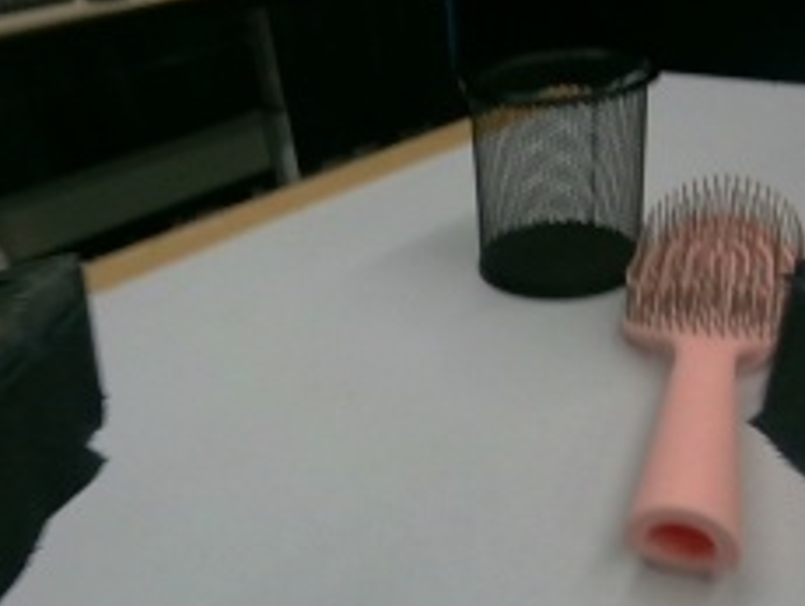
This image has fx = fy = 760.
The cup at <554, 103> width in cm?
8 centimeters.
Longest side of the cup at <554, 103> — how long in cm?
13 centimeters.
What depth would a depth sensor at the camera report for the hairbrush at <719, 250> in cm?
34 centimeters.
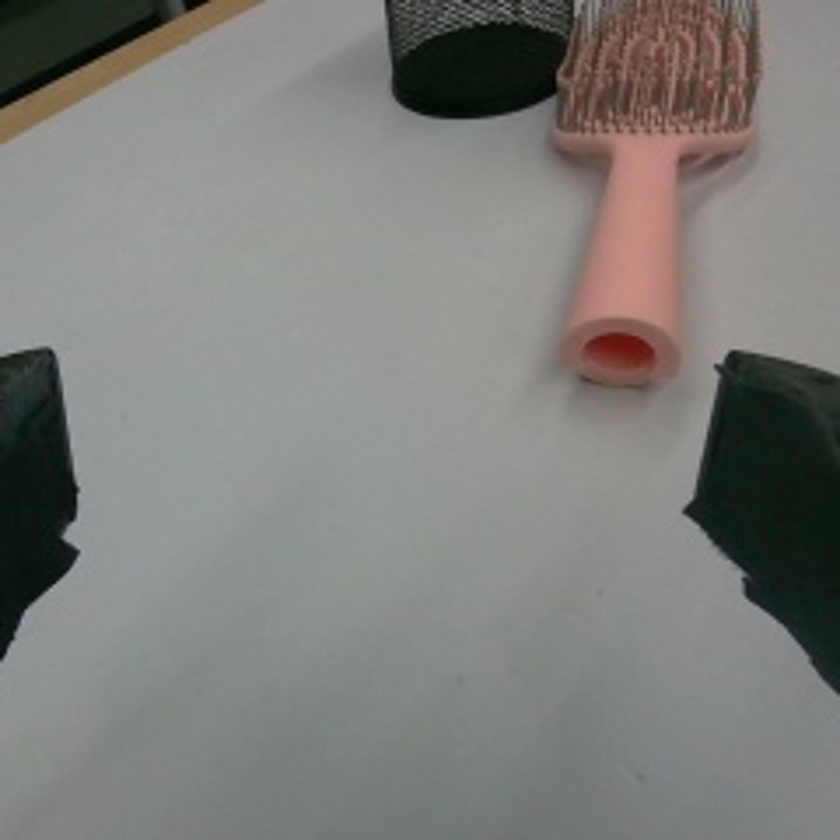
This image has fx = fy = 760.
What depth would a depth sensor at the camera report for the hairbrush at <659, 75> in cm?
27 centimeters.
